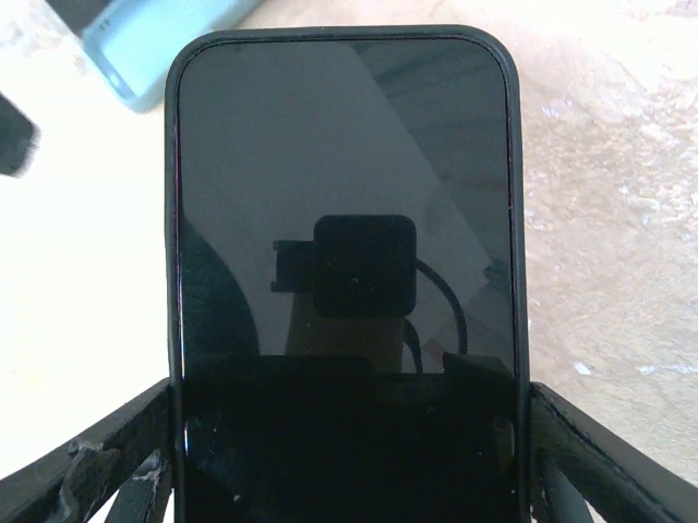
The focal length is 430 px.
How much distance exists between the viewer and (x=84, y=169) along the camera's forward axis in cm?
24.0

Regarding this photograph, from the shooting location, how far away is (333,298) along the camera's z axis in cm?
8.9

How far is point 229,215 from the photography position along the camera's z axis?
0.089 m

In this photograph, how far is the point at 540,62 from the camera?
7.14 inches

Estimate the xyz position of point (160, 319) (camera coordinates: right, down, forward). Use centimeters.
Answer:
(-8.6, 2.8, 19.9)

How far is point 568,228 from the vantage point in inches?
6.32

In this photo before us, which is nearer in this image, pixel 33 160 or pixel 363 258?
pixel 363 258

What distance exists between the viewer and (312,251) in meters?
0.089

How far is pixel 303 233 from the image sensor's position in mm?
89

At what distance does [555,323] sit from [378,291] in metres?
0.095

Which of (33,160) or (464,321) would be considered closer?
(464,321)

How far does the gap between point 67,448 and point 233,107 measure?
0.067 metres

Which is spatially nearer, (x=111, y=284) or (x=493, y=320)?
(x=493, y=320)

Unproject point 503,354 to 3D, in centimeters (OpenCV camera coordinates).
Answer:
(3.2, 2.0, 8.8)

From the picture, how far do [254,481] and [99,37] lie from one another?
28.0 cm

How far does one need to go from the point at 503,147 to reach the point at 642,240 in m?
0.100

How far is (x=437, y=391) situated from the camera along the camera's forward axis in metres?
0.088
